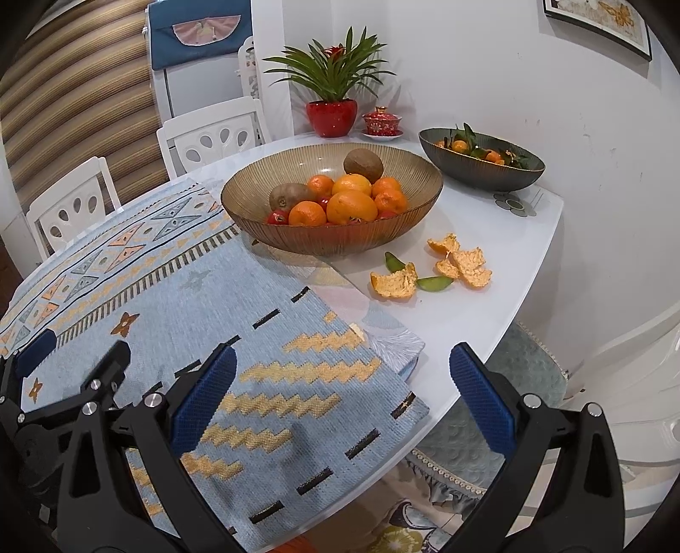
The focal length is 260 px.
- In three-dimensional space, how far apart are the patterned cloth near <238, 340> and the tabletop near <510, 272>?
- 295 mm.
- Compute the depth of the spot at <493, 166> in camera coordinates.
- 332 mm.
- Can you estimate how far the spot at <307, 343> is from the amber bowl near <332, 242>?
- 88 mm.
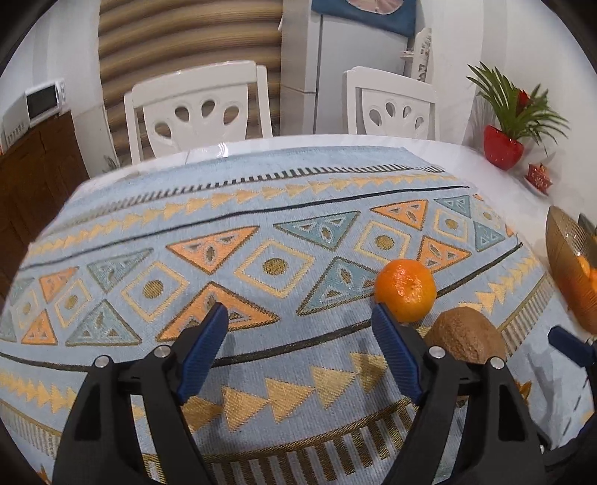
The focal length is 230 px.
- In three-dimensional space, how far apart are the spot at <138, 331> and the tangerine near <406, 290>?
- 185 mm.
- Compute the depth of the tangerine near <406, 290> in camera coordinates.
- 132 mm.
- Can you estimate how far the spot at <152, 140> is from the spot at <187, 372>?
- 585 mm.
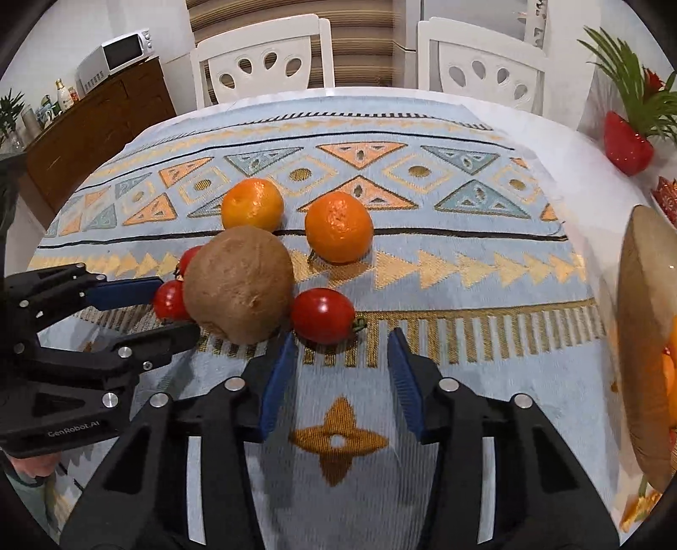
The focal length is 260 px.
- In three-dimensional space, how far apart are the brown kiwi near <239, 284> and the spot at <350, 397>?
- 73 mm.
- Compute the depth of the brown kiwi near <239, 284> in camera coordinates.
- 105 mm.
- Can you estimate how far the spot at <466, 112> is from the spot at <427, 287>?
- 340 mm.
